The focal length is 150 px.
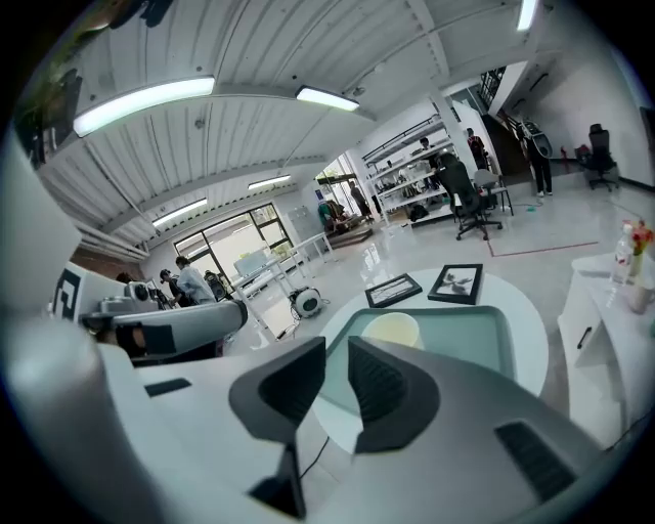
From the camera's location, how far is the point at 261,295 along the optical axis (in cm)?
373.8

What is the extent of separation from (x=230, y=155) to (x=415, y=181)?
3.497 m

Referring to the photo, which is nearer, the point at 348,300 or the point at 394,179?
the point at 348,300

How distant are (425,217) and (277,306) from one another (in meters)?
3.379

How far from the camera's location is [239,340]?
2108 millimetres

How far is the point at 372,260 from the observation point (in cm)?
263.1

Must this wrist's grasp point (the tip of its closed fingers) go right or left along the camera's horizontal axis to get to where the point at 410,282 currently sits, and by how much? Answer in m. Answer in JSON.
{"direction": "right", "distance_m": 0.239}

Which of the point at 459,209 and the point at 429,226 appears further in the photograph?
the point at 429,226

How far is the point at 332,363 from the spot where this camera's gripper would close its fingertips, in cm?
25.1

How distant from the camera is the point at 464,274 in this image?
332 mm

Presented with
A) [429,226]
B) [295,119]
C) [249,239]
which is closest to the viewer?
[295,119]

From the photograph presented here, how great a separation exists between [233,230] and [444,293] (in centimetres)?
510.5

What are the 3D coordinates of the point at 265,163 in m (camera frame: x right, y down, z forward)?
(-1.506, -2.241, 3.028)

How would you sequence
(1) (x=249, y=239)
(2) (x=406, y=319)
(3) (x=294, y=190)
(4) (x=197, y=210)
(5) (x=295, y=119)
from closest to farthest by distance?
(2) (x=406, y=319), (5) (x=295, y=119), (4) (x=197, y=210), (1) (x=249, y=239), (3) (x=294, y=190)

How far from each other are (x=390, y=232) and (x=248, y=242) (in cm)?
398.3

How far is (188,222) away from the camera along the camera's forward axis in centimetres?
329.5

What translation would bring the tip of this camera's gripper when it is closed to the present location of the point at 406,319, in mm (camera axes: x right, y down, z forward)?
(113, 30, 93)

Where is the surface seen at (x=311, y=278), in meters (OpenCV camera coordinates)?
(-0.416, 0.364, 3.181)

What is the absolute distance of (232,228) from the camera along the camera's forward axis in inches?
162.99

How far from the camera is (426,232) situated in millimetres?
2551

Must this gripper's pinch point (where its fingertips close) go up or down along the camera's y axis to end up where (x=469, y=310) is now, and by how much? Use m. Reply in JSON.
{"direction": "down", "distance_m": 0.044}

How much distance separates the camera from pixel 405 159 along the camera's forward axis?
258.5 centimetres

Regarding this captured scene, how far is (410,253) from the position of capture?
2.172 metres

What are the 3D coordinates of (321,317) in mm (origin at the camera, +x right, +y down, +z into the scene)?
(-115, 659, 1745)

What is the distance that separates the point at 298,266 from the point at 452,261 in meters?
3.033

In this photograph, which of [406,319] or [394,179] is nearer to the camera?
[406,319]

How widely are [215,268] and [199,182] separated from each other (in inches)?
97.22
